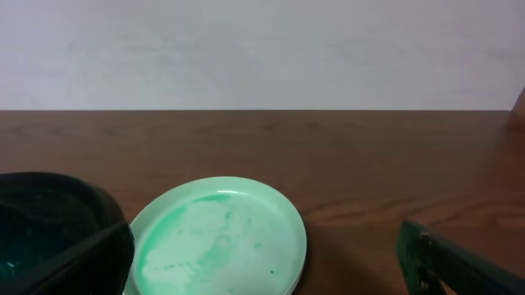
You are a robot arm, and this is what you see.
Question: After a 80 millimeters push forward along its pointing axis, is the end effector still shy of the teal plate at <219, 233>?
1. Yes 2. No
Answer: 1

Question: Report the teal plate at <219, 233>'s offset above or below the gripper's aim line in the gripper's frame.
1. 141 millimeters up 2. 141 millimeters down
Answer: 2

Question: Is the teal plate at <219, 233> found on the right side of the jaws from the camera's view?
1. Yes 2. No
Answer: 2

